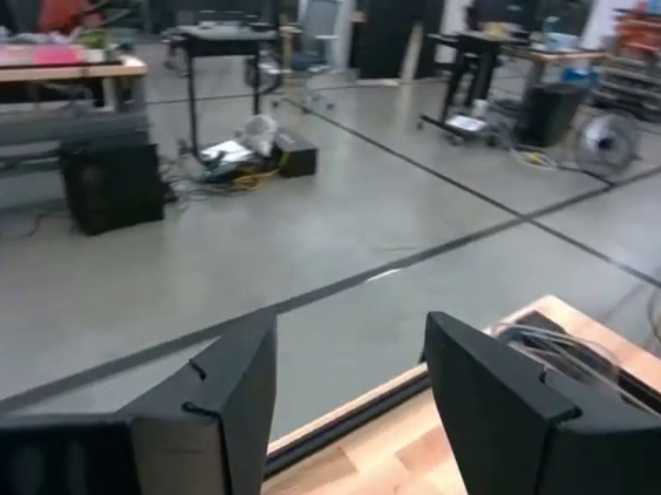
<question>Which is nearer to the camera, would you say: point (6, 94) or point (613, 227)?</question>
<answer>Going with point (6, 94).</answer>
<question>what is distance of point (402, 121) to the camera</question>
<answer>Looks like 15.4 feet.</answer>
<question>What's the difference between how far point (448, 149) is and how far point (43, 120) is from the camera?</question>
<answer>It's 5.7 feet farther away.</answer>
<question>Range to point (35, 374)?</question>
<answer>It's roughly 5.4 feet from the lens.</answer>
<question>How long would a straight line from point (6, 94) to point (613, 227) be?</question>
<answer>approx 12.6 feet</answer>
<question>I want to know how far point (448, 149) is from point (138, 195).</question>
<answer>~9.0 feet</answer>
